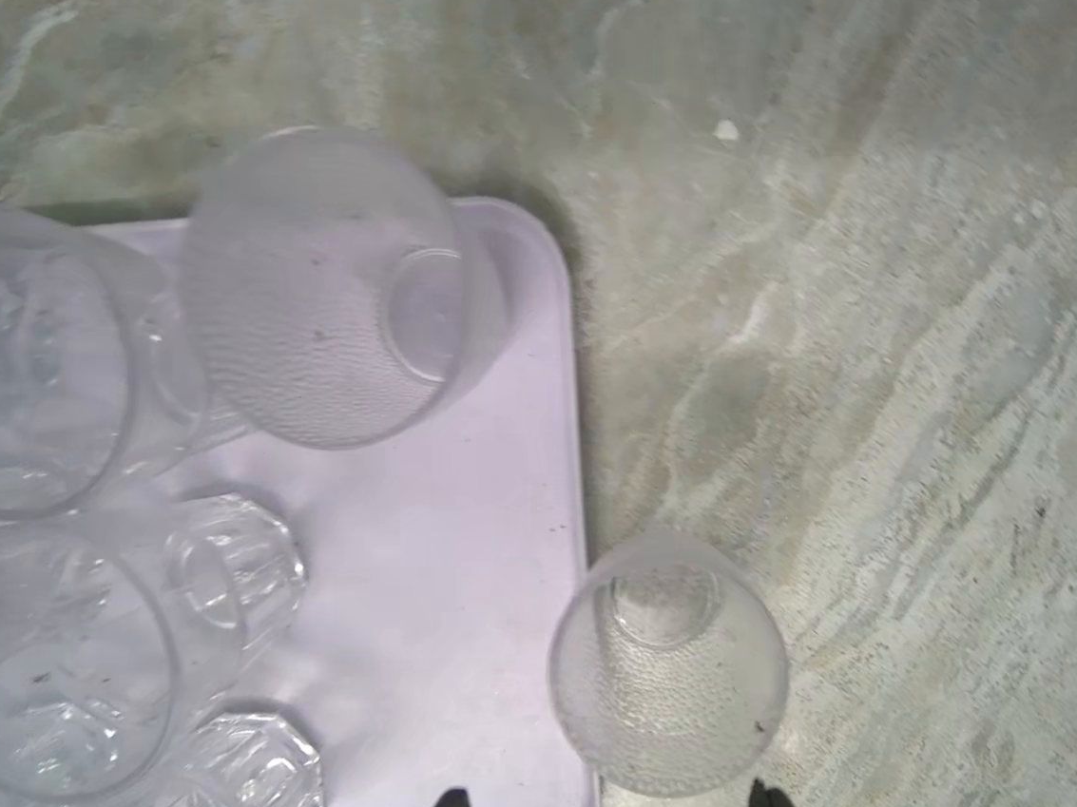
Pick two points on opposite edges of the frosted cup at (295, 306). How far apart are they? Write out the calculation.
Physical size ~ 7.7 cm
Edge pixels: (203, 366), (452, 205)
Apparent size = sqrt((452 - 203)**2 + (366 - 205)**2) = 297 px
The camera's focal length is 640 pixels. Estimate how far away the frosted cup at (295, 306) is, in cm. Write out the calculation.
Depth = focal length * physical size / apparent size = 640 * 7.7 / 297 = 16.6 cm
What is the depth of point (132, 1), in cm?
25.5
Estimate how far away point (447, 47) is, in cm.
25.1
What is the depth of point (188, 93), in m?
0.26
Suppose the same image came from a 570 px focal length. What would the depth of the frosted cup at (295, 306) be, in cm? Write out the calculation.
Depth = focal length * physical size / apparent size = 570 * 7.7 / 297 = 14.8 cm
